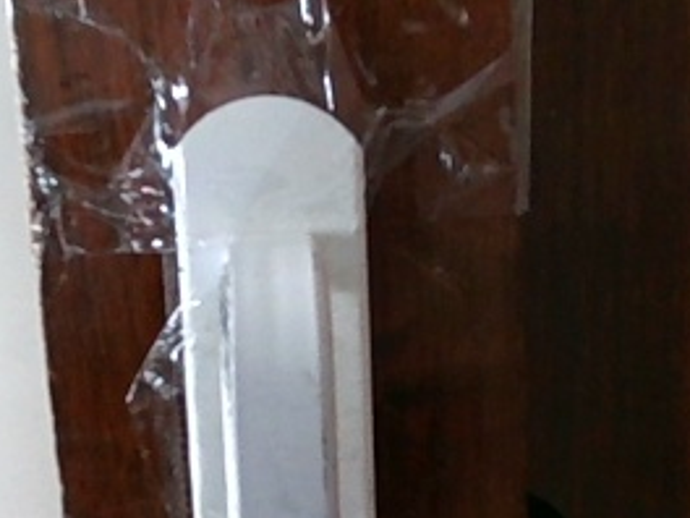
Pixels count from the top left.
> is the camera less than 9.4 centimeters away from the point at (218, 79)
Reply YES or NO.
NO
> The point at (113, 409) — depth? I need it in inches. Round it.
7 inches, roughly.
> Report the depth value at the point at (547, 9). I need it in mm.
About 240 millimeters.
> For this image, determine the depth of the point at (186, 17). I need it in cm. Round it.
16 centimeters or so.
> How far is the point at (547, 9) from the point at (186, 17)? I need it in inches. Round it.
Around 4 inches.
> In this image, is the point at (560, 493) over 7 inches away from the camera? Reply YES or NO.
YES
